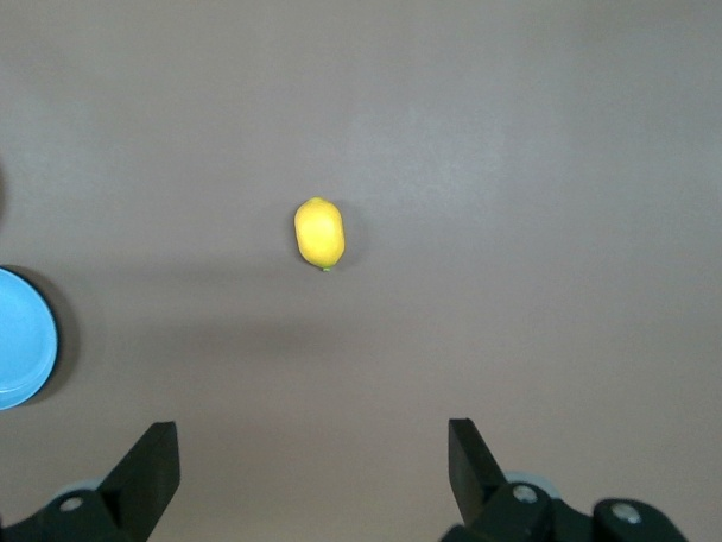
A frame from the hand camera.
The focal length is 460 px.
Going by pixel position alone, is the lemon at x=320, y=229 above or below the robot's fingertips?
above
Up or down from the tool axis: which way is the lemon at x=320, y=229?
up
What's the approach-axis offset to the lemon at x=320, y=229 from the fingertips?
around 38.7 cm
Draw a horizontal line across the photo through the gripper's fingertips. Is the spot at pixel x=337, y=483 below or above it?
below
